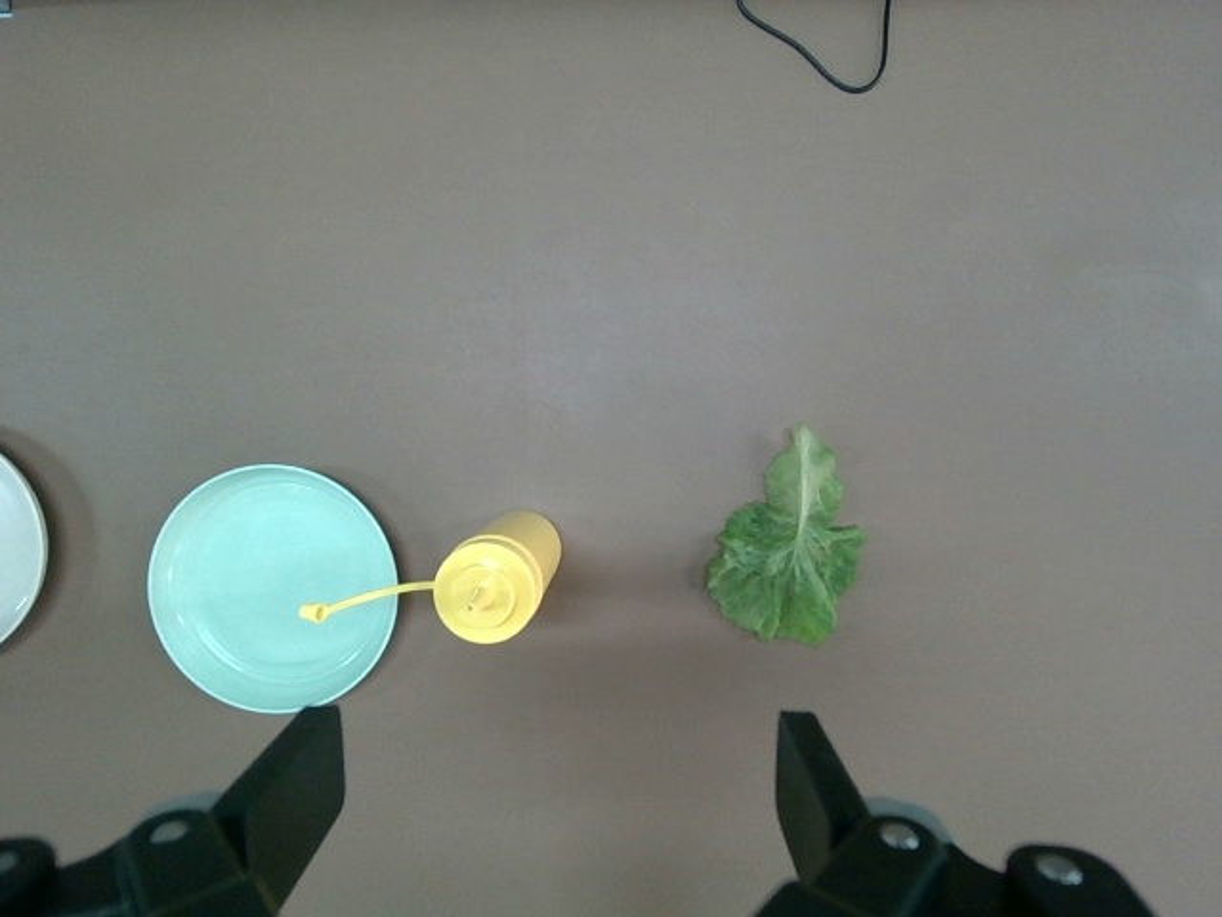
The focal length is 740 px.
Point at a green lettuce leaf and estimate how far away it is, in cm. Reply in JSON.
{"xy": [787, 554], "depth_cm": 58.0}
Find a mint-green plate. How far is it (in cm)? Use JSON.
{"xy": [270, 587], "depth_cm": 59.6}
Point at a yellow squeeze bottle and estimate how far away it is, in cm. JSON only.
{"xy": [493, 579], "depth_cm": 43.2}
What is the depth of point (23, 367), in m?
0.60
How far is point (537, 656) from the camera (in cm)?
60.4
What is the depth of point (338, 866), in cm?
61.3
